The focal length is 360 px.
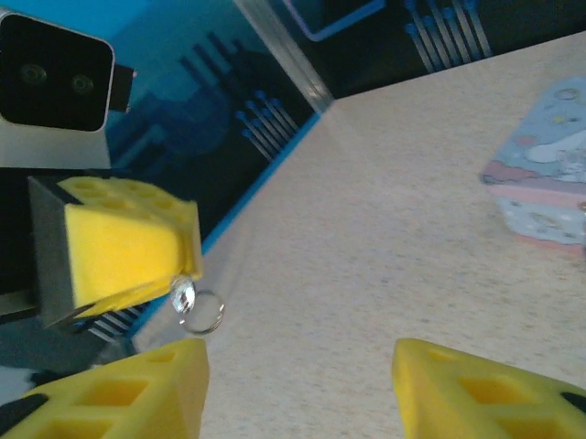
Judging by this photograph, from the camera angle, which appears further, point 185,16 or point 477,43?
point 185,16

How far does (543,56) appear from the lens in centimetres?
47.9

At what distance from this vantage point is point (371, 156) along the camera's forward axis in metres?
0.59

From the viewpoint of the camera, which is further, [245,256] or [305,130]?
[305,130]

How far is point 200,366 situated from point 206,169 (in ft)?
2.53

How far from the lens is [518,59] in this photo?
1.675ft

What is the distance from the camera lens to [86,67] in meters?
0.16

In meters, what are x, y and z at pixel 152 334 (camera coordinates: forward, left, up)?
(0.656, 0.261, -0.205)

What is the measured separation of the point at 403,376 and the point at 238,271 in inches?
21.38

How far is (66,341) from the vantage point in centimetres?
70.2

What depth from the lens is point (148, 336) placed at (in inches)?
25.93

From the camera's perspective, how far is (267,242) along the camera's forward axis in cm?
61.5

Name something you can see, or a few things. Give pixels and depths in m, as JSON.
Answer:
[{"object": "key", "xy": [184, 294], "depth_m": 0.124}]

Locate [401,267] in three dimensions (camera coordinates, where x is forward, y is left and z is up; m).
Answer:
(0.388, -0.116, -0.048)

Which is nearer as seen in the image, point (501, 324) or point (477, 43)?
point (501, 324)

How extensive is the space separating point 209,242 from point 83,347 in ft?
1.07

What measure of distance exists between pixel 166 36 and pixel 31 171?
2.343 ft

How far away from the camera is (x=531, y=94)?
0.44m
